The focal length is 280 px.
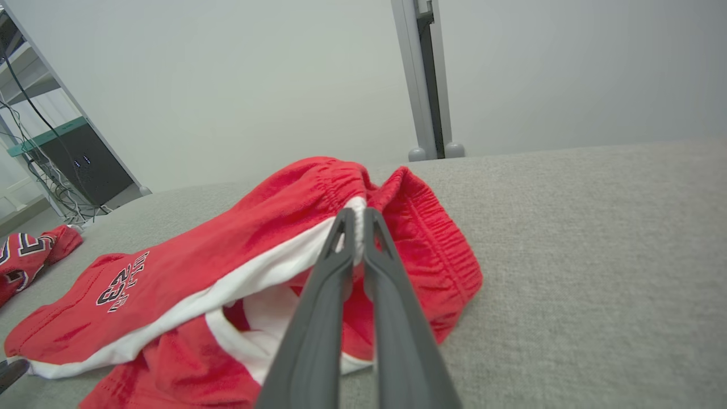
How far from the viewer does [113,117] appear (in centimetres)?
79.2

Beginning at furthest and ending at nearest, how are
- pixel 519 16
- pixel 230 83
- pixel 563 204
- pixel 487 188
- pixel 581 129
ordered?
pixel 230 83 > pixel 581 129 > pixel 519 16 > pixel 487 188 > pixel 563 204

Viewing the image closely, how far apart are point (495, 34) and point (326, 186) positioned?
19.08 inches

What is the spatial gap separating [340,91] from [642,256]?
541 millimetres

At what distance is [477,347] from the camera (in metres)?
0.130

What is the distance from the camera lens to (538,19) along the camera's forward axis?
1.377 feet

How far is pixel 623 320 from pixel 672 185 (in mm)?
129

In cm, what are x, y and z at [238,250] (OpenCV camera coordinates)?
(-5.6, 2.2, 12.6)

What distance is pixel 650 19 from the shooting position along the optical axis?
0.375 meters

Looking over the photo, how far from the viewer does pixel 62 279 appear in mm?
309

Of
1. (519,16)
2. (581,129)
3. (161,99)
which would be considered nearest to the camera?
(519,16)

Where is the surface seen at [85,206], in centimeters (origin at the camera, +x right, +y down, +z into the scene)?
(-150.1, 2.9, 145.3)

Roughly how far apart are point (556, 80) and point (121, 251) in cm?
68.6

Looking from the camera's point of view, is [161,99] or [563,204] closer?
[563,204]

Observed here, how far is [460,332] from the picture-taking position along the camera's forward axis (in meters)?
0.138

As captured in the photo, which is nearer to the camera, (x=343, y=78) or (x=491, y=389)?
(x=491, y=389)

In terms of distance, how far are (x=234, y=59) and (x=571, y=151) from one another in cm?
63.8

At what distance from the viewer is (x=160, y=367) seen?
0.127 meters

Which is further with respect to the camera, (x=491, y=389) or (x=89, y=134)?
(x=89, y=134)

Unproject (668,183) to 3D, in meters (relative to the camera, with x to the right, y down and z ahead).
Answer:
(0.214, -0.013, 0.184)

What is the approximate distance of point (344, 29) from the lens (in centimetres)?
50.8

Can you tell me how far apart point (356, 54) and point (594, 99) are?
0.423m

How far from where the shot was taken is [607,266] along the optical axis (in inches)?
5.70
